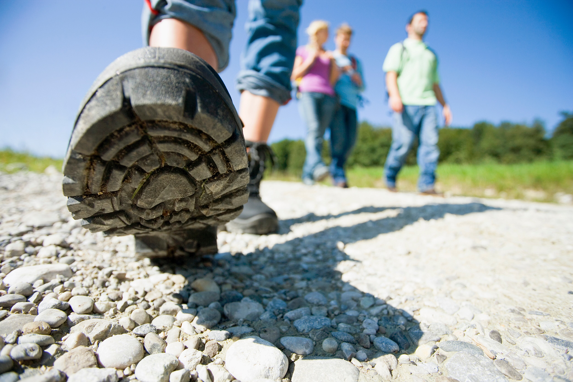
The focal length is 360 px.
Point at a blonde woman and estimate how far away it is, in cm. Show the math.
Pixel: (315, 95)
Edges: (311, 184), (316, 20)
Span in pixels = √((316 − 311)² + (184 − 20)²) = 164 px
Physical span ≈ 168.0 cm
Distance from the camera = focal length × physical span / span in pixels = 360 × 168.0 / 164 = 368.8 cm
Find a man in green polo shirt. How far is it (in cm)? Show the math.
Pixel: (413, 103)
Edges: (413, 14), (420, 191)
Span in pixels = √((420 − 413)² + (191 − 14)²) = 177 px
Physical span ≈ 171.5 cm
Distance from the camera = focal length × physical span / span in pixels = 360 × 171.5 / 177 = 348.8 cm
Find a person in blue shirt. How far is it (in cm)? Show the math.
Pixel: (345, 105)
Edges: (340, 186), (349, 26)
Span in pixels = √((349 − 340)² + (186 − 26)²) = 160 px
Physical span ≈ 175.4 cm
Distance from the camera = focal length × physical span / span in pixels = 360 × 175.4 / 160 = 394.6 cm
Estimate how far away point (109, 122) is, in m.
1.067
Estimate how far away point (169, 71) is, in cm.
107.7
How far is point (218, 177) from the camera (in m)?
1.203
